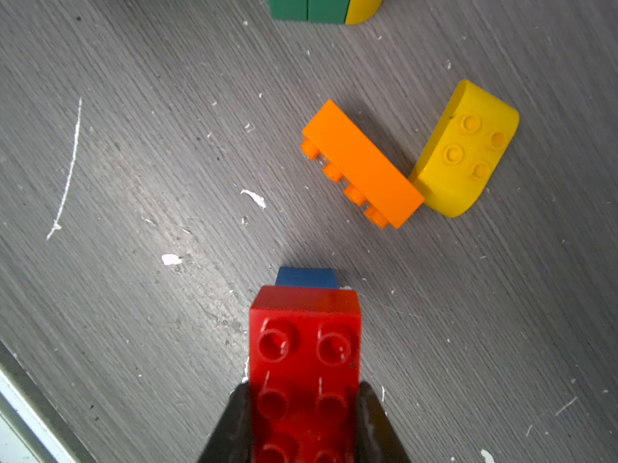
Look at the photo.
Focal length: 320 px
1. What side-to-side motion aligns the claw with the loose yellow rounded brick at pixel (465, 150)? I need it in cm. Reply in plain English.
Taken left-right from the claw, the loose yellow rounded brick at pixel (465, 150) is located 7.7 centimetres to the right.
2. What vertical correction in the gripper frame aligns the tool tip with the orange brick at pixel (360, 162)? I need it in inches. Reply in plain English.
The gripper's vertical error to the orange brick at pixel (360, 162), expressed in its own frame, is 1.7 inches up.
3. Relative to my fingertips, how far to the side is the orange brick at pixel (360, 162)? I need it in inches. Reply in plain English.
The TCP must translate sideways to align with the orange brick at pixel (360, 162), by 0.9 inches to the right.
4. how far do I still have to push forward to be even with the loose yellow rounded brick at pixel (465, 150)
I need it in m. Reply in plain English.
Moving straight along its axis, the tool tip reaches the level of the loose yellow rounded brick at pixel (465, 150) after 0.091 metres.
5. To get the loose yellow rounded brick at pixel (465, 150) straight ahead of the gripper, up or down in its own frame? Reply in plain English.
In the gripper's frame, the vertical direction toward the loose yellow rounded brick at pixel (465, 150) is up.
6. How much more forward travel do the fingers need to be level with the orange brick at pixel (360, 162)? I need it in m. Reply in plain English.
The forward offset of the orange brick at pixel (360, 162) from the gripper's fingertips along the gripper's axis is 0.078 metres.
